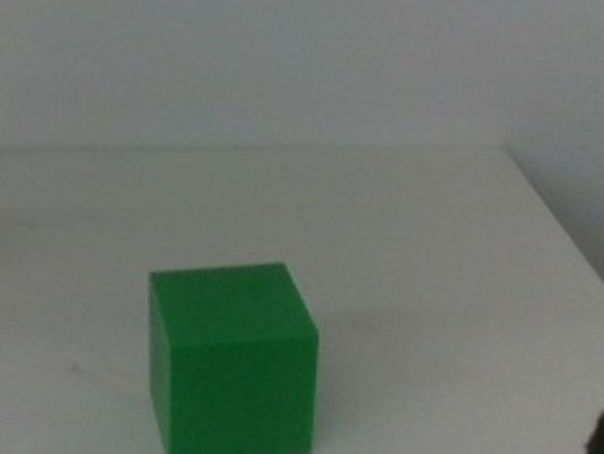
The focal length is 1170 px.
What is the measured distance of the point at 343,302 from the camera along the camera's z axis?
1.711 feet

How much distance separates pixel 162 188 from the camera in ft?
2.007

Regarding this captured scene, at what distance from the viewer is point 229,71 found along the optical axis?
647 millimetres

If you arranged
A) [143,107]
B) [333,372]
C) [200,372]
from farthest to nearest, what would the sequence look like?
[143,107]
[333,372]
[200,372]

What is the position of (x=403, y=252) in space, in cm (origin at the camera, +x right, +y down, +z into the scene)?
(4.8, 1.2, 56.8)

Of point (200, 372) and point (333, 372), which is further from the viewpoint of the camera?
point (333, 372)

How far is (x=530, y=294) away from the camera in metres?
0.542

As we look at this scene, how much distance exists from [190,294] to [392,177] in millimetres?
250

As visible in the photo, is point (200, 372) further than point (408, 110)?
No

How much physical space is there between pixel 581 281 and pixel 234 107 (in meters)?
0.213

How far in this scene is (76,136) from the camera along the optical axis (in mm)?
652

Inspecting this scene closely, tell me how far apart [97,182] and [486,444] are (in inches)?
10.45

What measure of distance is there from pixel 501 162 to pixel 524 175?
3.4 centimetres

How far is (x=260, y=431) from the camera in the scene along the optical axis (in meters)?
0.410

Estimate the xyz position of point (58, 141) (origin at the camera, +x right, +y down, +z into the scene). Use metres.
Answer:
(-0.137, -0.048, 0.651)

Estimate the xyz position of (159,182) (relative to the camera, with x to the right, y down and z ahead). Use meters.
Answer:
(-0.075, -0.023, 0.618)

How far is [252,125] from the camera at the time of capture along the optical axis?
26.16 inches

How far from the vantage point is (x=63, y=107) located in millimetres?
642

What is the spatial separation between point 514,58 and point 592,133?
2.73 inches

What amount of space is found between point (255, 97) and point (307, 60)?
0.035 meters

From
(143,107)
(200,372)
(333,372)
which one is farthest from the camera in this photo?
(143,107)

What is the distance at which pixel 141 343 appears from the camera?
1.568ft
